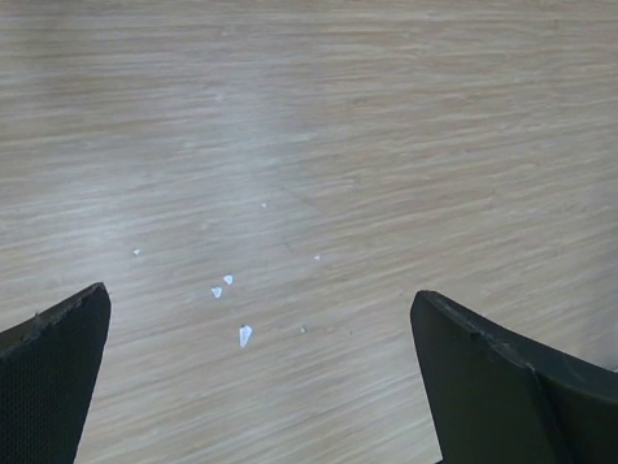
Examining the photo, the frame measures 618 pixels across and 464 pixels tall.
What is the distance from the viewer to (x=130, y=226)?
27.2 centimetres

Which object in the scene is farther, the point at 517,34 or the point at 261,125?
the point at 517,34

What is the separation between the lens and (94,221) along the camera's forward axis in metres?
0.26

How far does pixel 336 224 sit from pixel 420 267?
0.319ft

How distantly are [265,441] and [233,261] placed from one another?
0.15m

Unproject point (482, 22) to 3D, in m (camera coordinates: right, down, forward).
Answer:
(0.120, -0.145, 0.361)

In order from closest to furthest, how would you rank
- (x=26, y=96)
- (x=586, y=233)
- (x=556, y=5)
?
(x=26, y=96) < (x=556, y=5) < (x=586, y=233)

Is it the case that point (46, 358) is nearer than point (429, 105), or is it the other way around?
point (46, 358)

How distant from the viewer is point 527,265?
0.49 m

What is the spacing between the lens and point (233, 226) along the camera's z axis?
307mm

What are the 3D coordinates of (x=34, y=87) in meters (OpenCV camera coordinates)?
(-0.127, -0.066, 0.226)

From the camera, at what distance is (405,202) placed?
0.38 m

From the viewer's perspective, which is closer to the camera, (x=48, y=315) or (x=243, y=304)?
(x=48, y=315)

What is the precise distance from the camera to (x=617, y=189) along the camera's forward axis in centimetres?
53.2

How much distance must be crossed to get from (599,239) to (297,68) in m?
0.41

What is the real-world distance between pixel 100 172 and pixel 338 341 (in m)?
0.22

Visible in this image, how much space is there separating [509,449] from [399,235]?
29.7 cm

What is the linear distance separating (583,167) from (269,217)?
0.33 meters

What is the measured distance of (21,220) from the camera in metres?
0.24

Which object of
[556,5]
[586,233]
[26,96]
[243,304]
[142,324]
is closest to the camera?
[26,96]

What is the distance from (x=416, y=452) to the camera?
49.8cm

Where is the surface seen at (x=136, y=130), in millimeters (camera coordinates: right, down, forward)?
(-89, -52, 258)

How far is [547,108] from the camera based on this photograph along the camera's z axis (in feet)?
1.41
